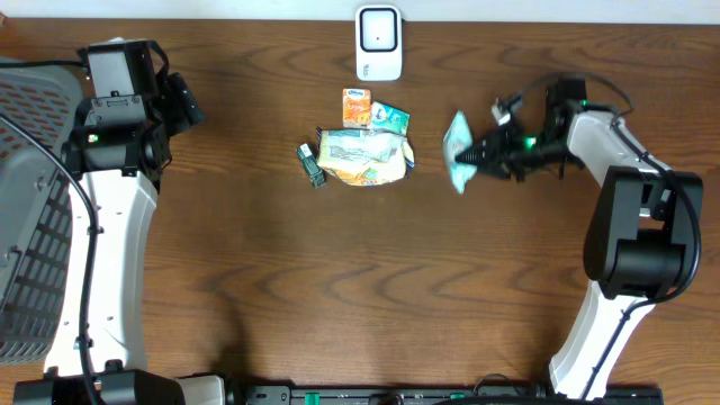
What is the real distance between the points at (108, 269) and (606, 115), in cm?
62.4
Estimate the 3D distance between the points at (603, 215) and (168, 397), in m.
0.464
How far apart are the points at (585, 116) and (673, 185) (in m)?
0.170
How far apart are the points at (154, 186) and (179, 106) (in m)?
0.185
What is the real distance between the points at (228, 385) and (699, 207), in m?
0.609
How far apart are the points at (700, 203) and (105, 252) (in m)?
0.567
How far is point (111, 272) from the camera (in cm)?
42.5
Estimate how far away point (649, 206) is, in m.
0.560
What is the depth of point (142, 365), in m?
0.430
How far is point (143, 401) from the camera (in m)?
0.397
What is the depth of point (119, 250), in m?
0.436
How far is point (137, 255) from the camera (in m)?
0.465
